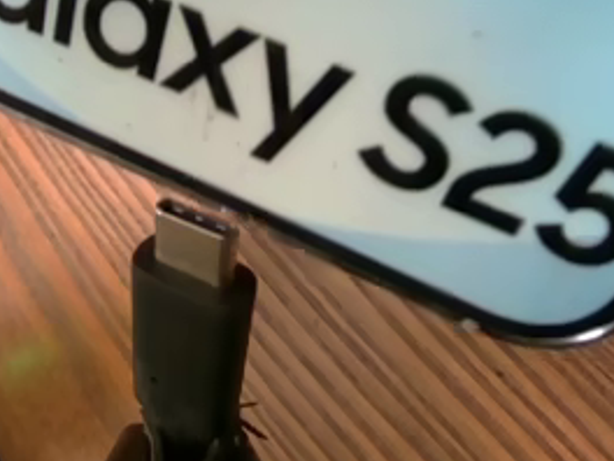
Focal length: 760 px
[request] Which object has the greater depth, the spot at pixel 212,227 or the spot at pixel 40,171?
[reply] The more distant is the spot at pixel 40,171.
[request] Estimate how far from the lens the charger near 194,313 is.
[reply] The camera is 83 mm from the charger near 194,313.
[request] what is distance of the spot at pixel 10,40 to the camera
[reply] Maybe 60 mm.
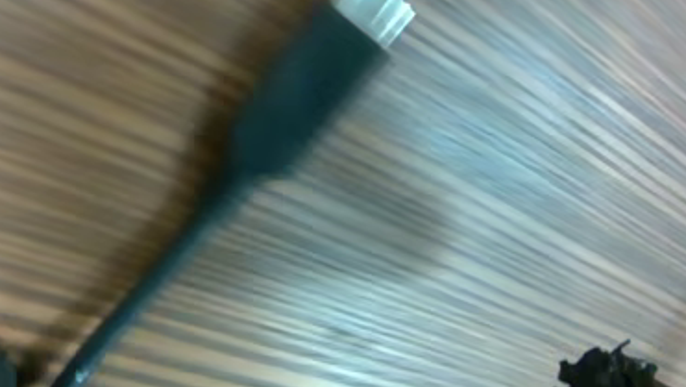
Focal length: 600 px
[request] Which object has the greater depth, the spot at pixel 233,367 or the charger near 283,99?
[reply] The more distant is the spot at pixel 233,367.
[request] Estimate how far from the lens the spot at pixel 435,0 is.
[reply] The camera is 86 mm from the spot at pixel 435,0.
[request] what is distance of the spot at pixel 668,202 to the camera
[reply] Maybe 126 mm.
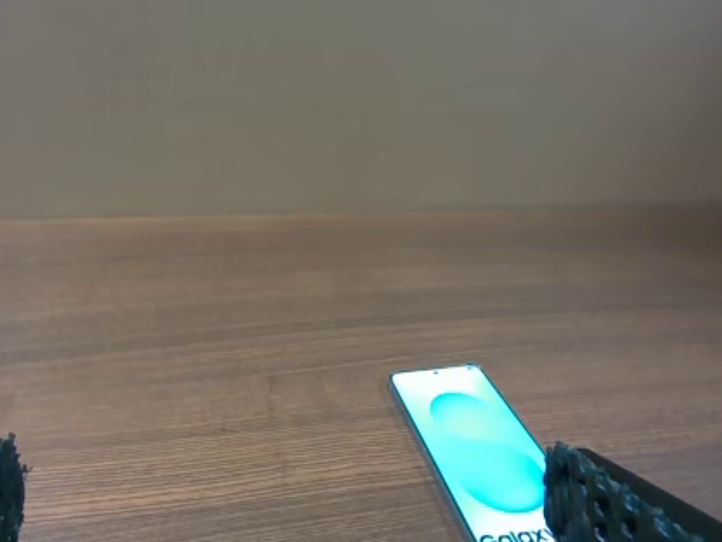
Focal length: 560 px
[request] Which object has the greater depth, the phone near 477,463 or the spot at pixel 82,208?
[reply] The more distant is the spot at pixel 82,208.
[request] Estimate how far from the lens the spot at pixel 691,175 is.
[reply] The camera is 788 mm from the spot at pixel 691,175.
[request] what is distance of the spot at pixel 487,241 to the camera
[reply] Maybe 623 mm.
